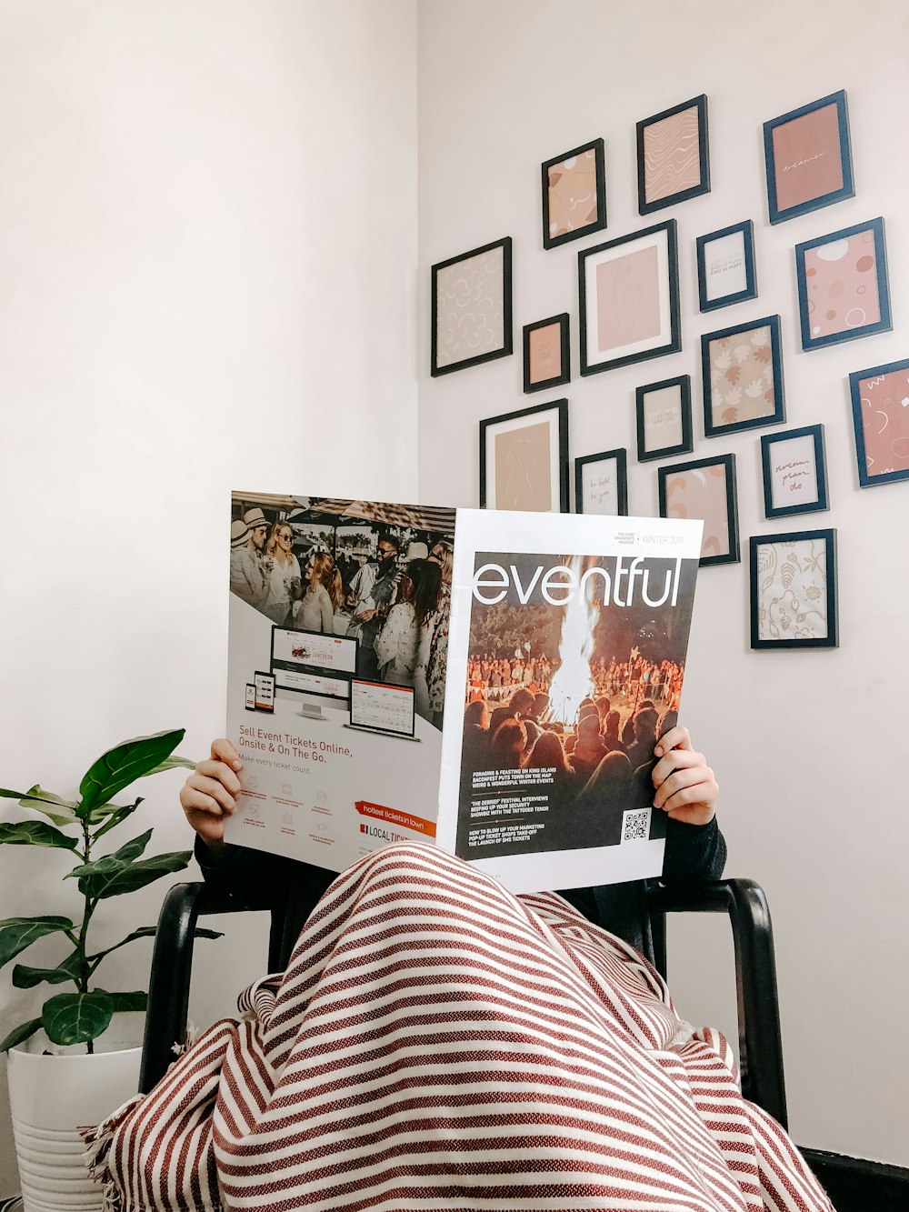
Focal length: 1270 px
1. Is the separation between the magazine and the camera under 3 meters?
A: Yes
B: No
A: Yes
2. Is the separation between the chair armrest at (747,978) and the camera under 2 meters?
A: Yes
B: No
A: Yes
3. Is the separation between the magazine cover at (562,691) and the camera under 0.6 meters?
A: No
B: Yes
A: No
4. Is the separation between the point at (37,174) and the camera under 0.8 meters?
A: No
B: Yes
A: No
